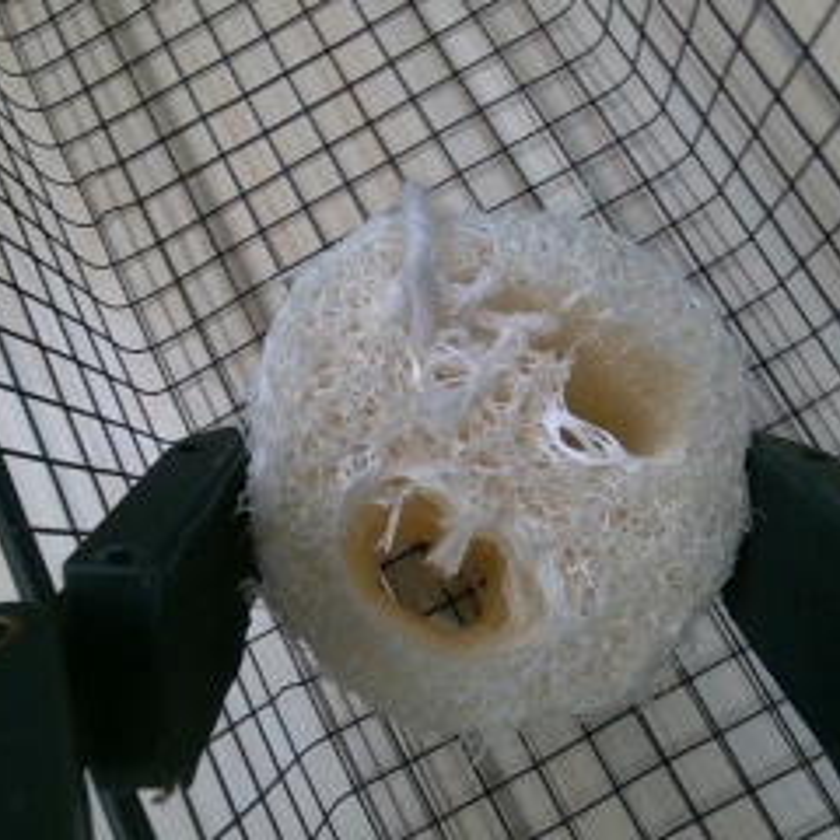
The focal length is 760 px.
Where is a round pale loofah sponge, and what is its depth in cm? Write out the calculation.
Position in the image: (495, 411)
Opposite edges: (498, 218), (498, 722)
Span in the image = 722 - 218 = 504 px
Actual span: about 4.7 cm
Depth = focal length * actual span / span in the image = 760 * 4.7 / 504 = 7.1 cm
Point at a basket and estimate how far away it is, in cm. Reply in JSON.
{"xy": [120, 148], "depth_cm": 20.8}
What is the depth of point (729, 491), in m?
0.076
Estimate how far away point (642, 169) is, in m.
0.189
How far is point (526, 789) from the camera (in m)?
0.168
